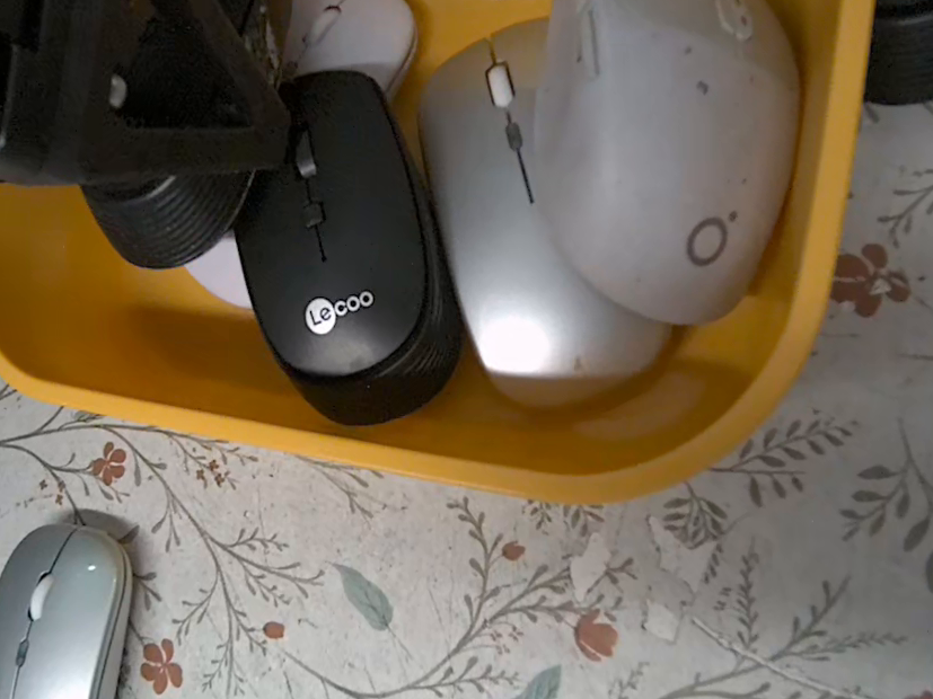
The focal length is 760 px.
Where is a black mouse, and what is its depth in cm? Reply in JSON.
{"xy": [340, 240], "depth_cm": 22.1}
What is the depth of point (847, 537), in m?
0.202
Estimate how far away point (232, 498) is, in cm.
27.5
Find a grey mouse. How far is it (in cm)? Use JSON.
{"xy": [61, 602], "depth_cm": 27.0}
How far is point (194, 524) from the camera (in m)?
0.279
